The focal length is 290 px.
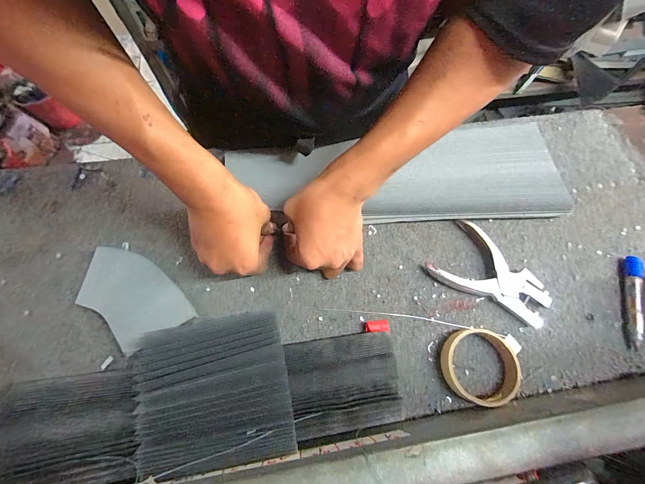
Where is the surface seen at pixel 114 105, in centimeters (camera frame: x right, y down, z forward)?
(-16.6, -10.9, 23.0)

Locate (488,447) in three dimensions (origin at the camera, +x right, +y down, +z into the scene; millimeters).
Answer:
(152, 188, 266)

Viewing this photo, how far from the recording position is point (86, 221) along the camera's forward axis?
41.2 cm

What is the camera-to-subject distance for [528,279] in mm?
385

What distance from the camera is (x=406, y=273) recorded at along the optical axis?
402 millimetres

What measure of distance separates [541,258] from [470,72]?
299 mm

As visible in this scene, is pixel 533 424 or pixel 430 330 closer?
pixel 533 424

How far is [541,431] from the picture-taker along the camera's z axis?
26.7cm

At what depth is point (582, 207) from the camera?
1.429 feet

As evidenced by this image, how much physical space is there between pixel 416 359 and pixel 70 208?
1.716 feet

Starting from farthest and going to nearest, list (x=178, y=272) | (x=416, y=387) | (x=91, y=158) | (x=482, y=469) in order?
(x=91, y=158)
(x=178, y=272)
(x=416, y=387)
(x=482, y=469)

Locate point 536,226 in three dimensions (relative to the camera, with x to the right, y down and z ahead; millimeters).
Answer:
(317, -22, 428)

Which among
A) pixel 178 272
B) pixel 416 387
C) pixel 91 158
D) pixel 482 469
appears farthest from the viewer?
pixel 91 158

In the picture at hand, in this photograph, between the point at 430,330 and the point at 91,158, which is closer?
the point at 430,330

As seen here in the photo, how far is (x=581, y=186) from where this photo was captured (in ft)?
1.497

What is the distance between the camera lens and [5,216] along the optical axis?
0.408 meters

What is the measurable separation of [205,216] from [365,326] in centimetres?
23.3

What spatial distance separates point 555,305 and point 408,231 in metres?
0.214

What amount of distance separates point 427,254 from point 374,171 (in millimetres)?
179

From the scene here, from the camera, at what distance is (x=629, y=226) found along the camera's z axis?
0.424 m

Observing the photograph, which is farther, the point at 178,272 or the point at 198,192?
the point at 178,272

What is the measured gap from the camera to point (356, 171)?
0.291 meters

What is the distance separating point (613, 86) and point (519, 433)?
1.577m
